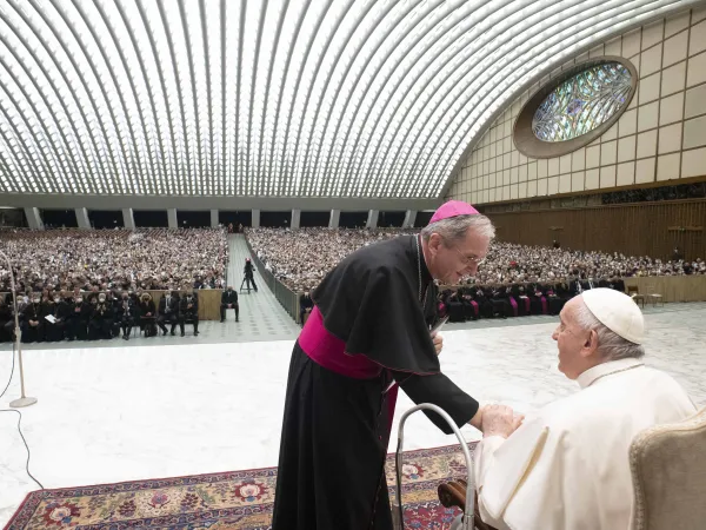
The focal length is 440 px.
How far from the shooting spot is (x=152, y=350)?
9.46 m

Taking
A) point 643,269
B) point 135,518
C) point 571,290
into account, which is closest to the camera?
point 135,518

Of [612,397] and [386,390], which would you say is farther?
[386,390]

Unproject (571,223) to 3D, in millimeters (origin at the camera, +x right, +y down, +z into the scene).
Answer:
(16499, -3160, 33240)

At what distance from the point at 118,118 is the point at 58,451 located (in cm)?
4208

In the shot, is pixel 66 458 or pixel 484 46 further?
pixel 484 46

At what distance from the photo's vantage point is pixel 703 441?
1.14 metres

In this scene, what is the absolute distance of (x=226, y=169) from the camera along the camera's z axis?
4978cm

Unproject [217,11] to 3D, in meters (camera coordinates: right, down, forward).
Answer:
(-8.22, -15.32, 26.41)

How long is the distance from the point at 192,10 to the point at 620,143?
2839 cm

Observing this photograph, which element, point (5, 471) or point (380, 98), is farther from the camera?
point (380, 98)

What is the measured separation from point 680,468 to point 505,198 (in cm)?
4325

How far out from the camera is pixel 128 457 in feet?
15.6

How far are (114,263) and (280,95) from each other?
20030 millimetres

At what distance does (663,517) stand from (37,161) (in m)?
56.1

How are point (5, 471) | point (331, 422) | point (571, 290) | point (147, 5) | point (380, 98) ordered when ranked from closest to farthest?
point (331, 422) < point (5, 471) < point (571, 290) < point (147, 5) < point (380, 98)

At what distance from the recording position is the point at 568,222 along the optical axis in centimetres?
3352

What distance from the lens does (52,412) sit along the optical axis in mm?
5913

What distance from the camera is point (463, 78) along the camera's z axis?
37.2m

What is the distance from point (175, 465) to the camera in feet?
15.0

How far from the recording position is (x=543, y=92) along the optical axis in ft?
124

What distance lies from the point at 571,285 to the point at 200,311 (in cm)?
1275

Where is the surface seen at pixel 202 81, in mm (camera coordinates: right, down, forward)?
(-12273, -14961, 35728)
